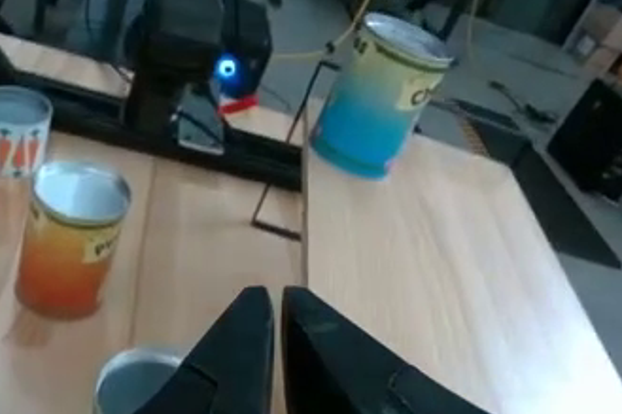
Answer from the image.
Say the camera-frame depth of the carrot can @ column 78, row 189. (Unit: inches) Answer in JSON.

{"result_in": 16.3}

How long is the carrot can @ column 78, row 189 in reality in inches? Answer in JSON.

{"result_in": 4.4}

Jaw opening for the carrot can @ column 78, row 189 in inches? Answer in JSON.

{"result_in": 2.3}

